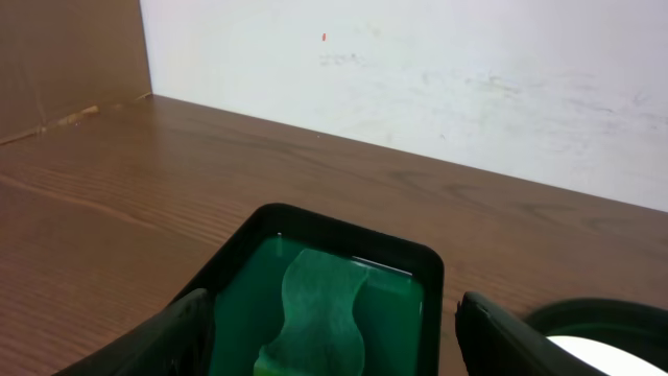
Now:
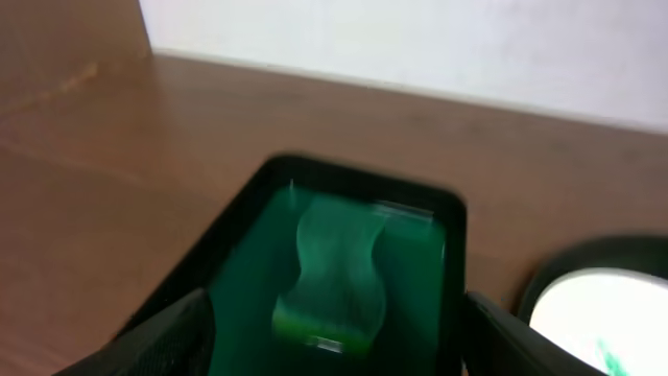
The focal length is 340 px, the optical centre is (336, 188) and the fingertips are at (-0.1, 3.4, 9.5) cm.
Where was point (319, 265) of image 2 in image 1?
[302, 317]
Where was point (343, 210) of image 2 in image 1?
[329, 262]
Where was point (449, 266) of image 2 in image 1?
[426, 324]
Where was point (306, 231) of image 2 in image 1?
[291, 281]
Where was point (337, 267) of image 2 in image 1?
[319, 319]
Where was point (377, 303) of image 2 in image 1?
[356, 358]
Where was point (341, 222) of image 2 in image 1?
[326, 274]
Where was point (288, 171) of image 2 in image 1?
[277, 219]
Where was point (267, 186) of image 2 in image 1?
[257, 233]
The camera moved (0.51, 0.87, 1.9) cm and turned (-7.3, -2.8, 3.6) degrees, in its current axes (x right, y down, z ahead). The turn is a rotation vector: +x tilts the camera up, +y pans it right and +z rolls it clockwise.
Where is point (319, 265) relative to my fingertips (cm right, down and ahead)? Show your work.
Same point in image 1: (302, 317)
Lens distortion: small
Corrected for the turn = (302, 317) rotated by (7.3, 2.8, -3.6) degrees = (326, 270)
Shift in x = 326 - 319 = 7 px, too small to triangulate
Estimated depth ~ 24.9 cm
Right of the camera = (x - centre x) * depth / focal length = (319 - 336) * 24.9 / 340 = -1.2 cm
Down from the camera = (y - centre y) * depth / focal length = (265 - 188) * 24.9 / 340 = 5.6 cm
Offset = (right, down, depth) - fingertips = (-1.2, 5.6, 24.9) - (-0.1, 3.4, 9.5) = (-1.1, 2.2, 15.4) cm
Between the fingers? no
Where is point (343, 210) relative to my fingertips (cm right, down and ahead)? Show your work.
Same point in image 1: (329, 262)
Lens distortion: small
Corrected for the turn = (329, 262) rotated by (7.3, 2.8, -3.6) degrees = (349, 217)
Shift in y = 217 - 210 = 7 px, too small to triangulate
Estimated depth ~ 29.2 cm
Right of the camera = (x - centre x) * depth / focal length = (343 - 336) * 29.2 / 340 = 0.6 cm
Down from the camera = (y - centre y) * depth / focal length = (210 - 188) * 29.2 / 340 = 1.9 cm
Offset = (right, down, depth) - fingertips = (0.6, 1.9, 29.2) - (-0.1, 3.4, 9.5) = (0.7, -1.5, 19.7) cm
Between the fingers? no
